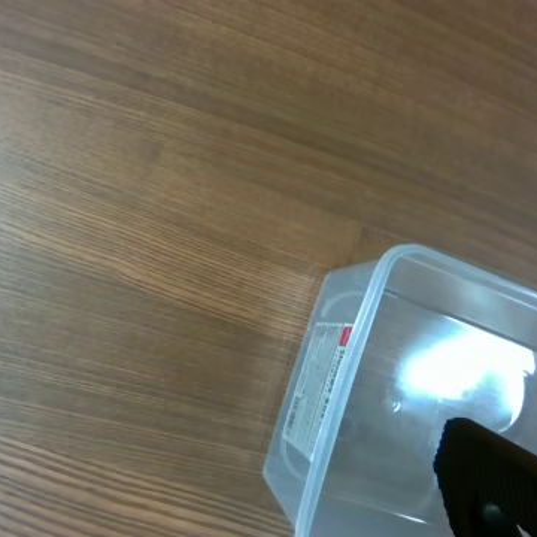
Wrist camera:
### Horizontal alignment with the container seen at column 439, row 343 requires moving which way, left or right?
right

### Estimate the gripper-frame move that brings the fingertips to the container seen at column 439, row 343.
7.0 inches right, 5.8 inches down, 9.7 inches forward

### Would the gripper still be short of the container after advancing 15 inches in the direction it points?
no

